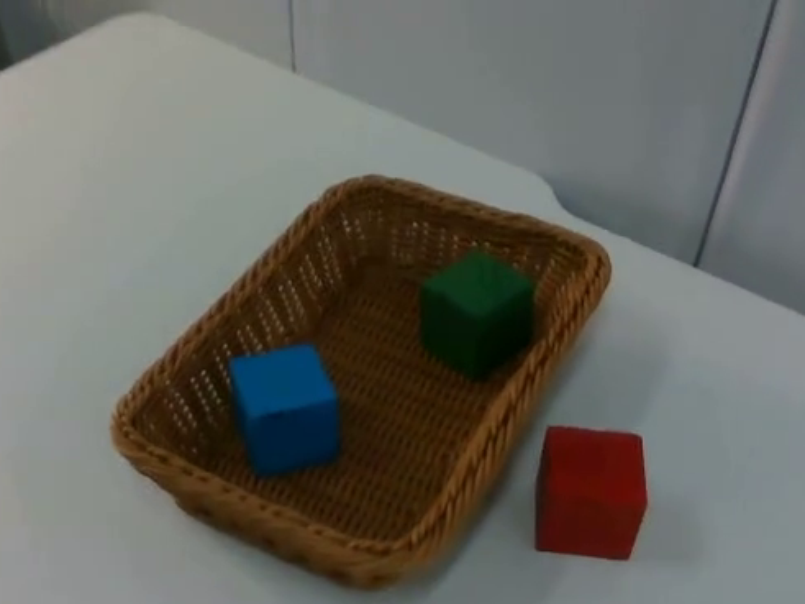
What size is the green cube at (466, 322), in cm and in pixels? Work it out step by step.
Real size ≈ 7.0 cm
Edge pixels: (435, 354), (517, 272)
Size in pixels = √((517 - 435)² + (354 - 272)²) = 116 px
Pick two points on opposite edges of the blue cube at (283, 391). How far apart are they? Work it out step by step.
Real size ≈ 6.9 cm
Edge pixels: (275, 349), (298, 469)
Size in pixels = √((298 - 275)² + (469 - 349)²) = 122 px
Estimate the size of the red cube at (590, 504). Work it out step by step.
Real size ≈ 6.8 cm
Edge pixels: (585, 556), (599, 430)
Size in pixels = √((599 - 585)² + (556 - 430)²) = 127 px
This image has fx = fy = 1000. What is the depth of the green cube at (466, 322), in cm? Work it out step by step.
Depth = focal length · real size / size in pixels = 1000 · 7.0 / 116 = 60.3 cm
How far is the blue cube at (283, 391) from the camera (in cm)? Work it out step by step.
Depth = focal length · real size / size in pixels = 1000 · 6.9 / 122 = 56.6 cm
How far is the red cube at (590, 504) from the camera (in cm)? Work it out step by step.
Depth = focal length · real size / size in pixels = 1000 · 6.8 / 127 = 53.5 cm
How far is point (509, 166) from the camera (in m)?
0.796
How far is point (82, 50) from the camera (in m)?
0.958
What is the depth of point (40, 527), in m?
0.570
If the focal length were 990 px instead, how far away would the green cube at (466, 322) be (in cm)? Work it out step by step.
Depth = focal length · real size / size in pixels = 990 · 7.0 / 116 = 59.7 cm
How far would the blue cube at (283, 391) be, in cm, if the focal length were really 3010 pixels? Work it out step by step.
Depth = focal length · real size / size in pixels = 3010 · 6.9 / 122 = 170.2 cm
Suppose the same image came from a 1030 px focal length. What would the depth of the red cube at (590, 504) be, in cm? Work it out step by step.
Depth = focal length · real size / size in pixels = 1030 · 6.8 / 127 = 55.1 cm
